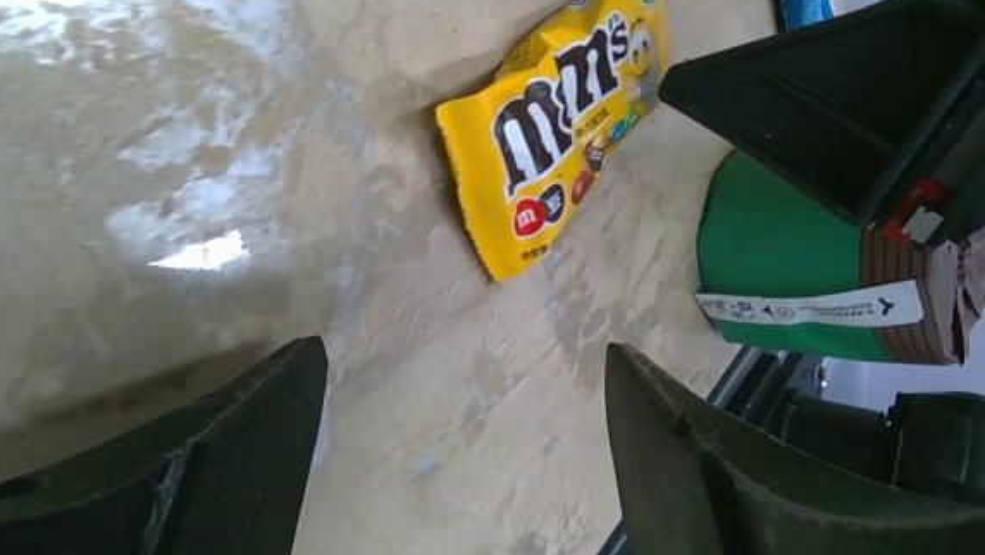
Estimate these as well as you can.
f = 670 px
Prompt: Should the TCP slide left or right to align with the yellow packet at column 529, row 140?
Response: Right

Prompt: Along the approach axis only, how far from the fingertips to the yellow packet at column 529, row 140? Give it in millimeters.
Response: About 73 mm

